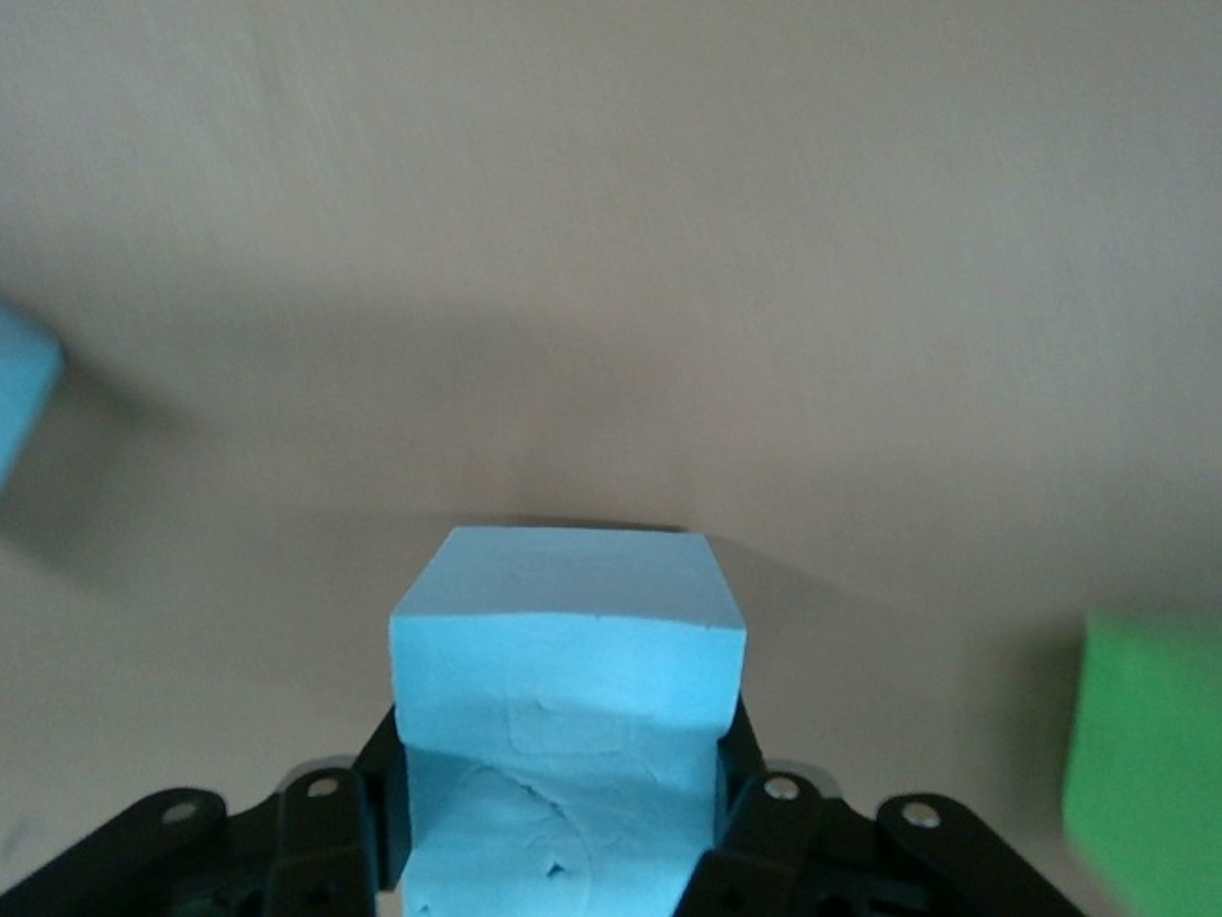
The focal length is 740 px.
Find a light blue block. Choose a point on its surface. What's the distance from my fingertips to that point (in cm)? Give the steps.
Where the fingertips would meet: pixel (570, 746), depth ≈ 16.4 cm
Light blue block: pixel (566, 660), depth ≈ 12.1 cm
Ahead = object depth - fingertip depth = 12.1 - 16.4 = -4.3 cm
Right of the fingertips ≈ 0.2 cm
Down from the fingertips ≈ -3.1 cm
Distance = sqrt(ahead^2 + right^2 + down^2) = sqrt((-4.3)^2 + 0.2^2 + (-3.1)^2) = 5.3 cm
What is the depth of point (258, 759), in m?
0.209
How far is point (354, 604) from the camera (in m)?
0.198
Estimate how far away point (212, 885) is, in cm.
10.2
